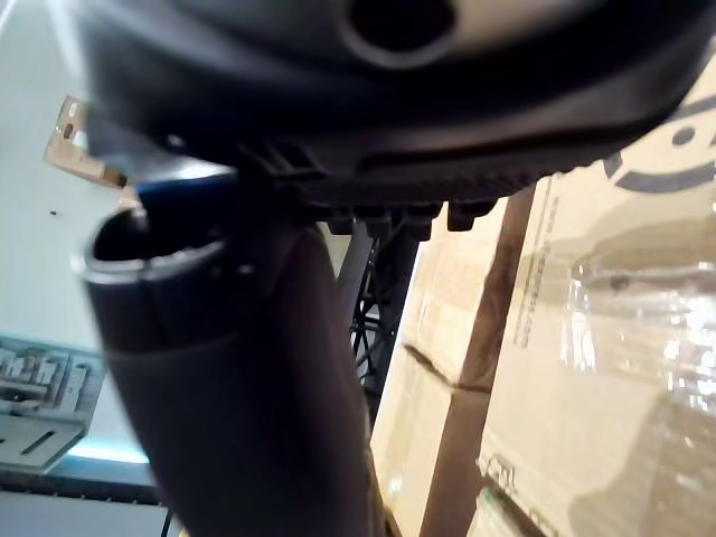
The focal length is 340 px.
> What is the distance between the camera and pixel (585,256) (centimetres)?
18.2 centimetres
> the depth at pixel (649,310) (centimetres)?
14.7 centimetres
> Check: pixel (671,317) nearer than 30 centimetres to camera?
yes
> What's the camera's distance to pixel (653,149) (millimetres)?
159 millimetres
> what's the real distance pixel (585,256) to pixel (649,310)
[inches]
1.7 inches
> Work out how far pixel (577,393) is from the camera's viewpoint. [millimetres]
170 millimetres
